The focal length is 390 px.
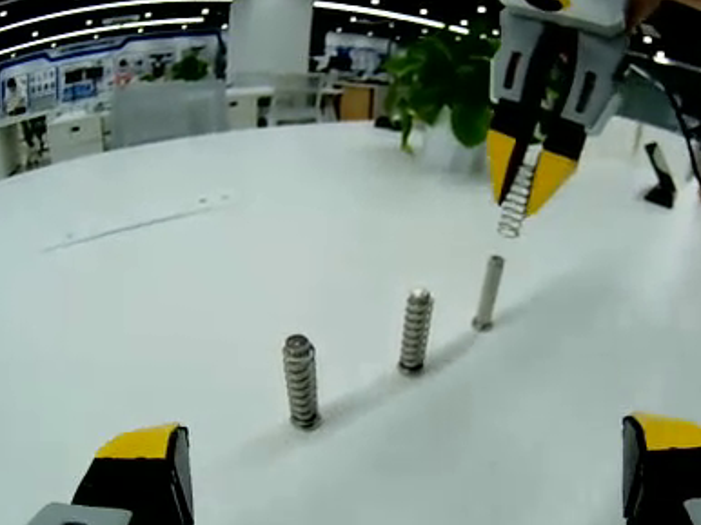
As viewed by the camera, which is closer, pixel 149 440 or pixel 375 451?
pixel 149 440

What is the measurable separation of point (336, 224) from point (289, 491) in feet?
1.096

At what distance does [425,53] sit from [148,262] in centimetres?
59.2

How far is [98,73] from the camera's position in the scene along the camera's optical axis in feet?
15.335

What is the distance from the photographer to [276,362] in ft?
0.822

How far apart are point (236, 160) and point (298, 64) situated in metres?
4.978

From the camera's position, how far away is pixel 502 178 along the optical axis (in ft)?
0.767

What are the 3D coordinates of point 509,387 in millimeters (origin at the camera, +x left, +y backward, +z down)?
(-101, -227, 83)

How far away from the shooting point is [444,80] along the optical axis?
615mm

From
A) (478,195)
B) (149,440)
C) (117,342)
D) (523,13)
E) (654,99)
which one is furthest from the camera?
(654,99)

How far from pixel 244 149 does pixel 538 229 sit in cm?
63.7

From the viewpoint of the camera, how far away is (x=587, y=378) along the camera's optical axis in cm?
22.6

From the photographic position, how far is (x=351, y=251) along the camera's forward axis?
0.396 metres

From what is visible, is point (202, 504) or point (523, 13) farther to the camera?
point (523, 13)

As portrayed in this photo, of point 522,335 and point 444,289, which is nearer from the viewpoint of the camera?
point 522,335

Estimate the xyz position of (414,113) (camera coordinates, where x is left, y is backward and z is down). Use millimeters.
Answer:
(-121, -704, -290)

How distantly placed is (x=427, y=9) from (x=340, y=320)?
6.780m

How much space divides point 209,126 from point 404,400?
4.292 feet

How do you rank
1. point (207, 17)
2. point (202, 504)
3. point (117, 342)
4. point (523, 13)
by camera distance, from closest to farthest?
point (202, 504) < point (523, 13) < point (117, 342) < point (207, 17)

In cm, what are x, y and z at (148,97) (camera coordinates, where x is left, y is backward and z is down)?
(73.5, -114.1, -56.5)

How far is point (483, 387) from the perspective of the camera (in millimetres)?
229

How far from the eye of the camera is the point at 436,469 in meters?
0.177

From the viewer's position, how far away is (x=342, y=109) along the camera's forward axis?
14.648 ft
